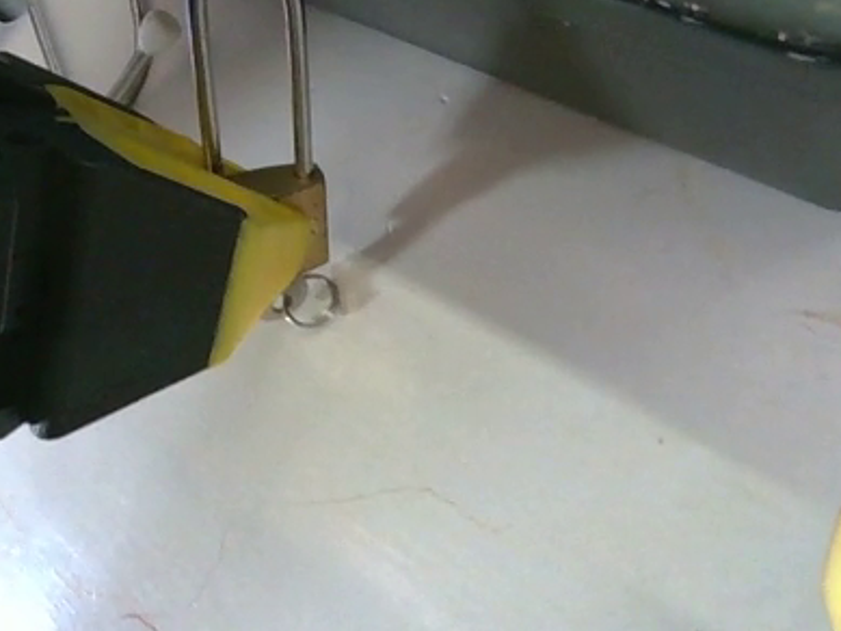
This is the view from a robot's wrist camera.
Query: Is the target, the padlock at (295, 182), left or right of where the fingers are?
Result: Left
Query: how far till the fingertips are even with the padlock
Report lengths in inches. No need to be exact.
Result: Approx. 5 inches
